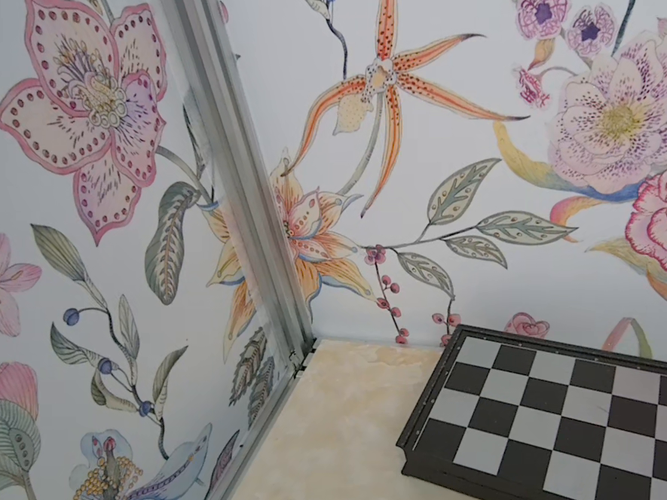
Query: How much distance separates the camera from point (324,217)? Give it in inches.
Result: 21.8 inches
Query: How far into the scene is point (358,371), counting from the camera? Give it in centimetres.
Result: 54.7 centimetres
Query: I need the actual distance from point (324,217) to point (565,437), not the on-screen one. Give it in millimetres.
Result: 313 millimetres
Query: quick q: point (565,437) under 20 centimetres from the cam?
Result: no
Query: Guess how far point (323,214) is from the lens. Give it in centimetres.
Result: 55.1 centimetres
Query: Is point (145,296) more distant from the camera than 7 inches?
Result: yes
